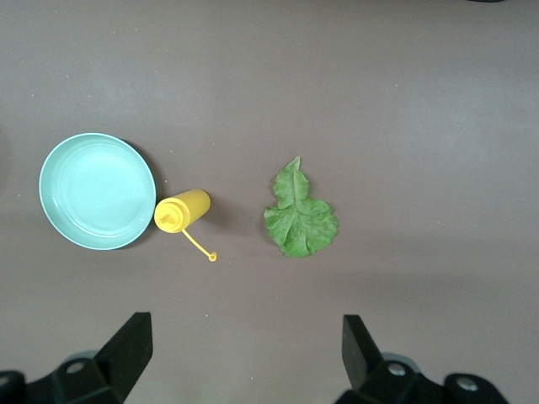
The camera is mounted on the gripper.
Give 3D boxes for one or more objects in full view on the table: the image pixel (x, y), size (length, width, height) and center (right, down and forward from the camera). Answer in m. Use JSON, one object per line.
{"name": "yellow squeeze bottle", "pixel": [172, 215], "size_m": [0.098, 0.047, 0.154], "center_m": [-0.109, 0.029, 0.496]}
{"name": "turquoise plate", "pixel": [95, 189], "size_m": [0.195, 0.192, 0.021], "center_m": [-0.292, -0.017, 0.561]}

